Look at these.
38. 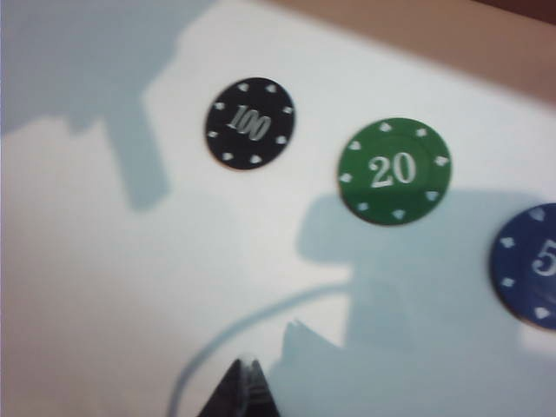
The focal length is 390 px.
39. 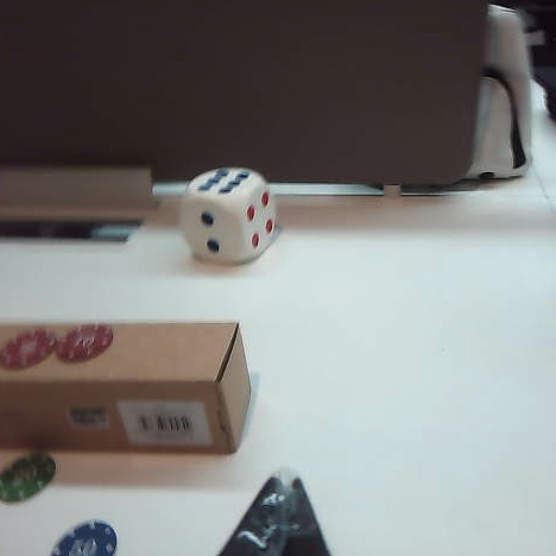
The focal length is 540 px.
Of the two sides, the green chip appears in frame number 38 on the right.
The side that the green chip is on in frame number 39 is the left.
